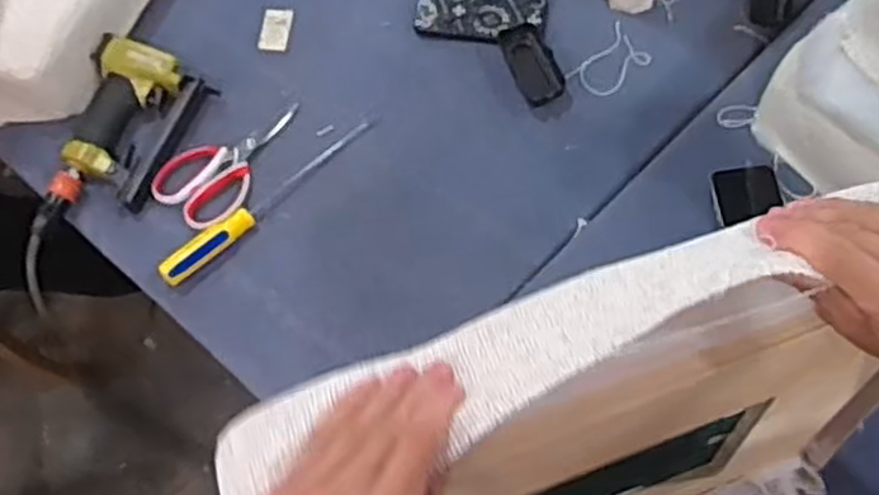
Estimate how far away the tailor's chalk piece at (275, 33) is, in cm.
102.1
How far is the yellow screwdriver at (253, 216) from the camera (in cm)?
91.8
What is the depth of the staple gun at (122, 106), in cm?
93.1
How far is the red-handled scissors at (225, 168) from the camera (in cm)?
93.5
